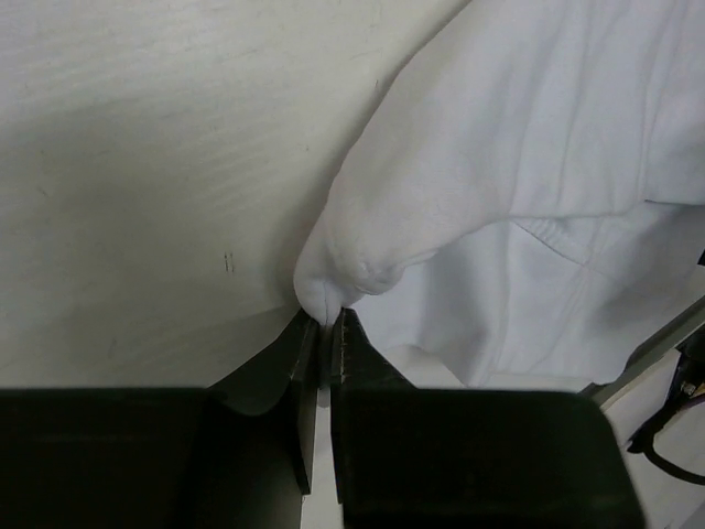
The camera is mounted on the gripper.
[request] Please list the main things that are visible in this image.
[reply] Gripper jaws, fabric, a pale surface and a dark cable-like object
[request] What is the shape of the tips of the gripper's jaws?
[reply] The tips of the jaws are angular and taper towards the point where they meet.
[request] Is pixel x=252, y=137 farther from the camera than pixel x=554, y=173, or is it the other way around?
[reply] pixel x=554, y=173
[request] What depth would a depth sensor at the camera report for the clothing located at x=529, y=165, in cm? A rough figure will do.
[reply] 17cm
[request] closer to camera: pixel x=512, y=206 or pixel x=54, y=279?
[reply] pixel x=54, y=279
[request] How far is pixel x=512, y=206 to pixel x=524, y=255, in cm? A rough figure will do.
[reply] 3cm
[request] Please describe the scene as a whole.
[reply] A black two-jawed gripper is pinching the end of a piece of white fabric with visible seams. The fabric extends towards the upper right over a pale, lightly marked surface. A dark, curved, cable-like object is partly visible at the lower right.
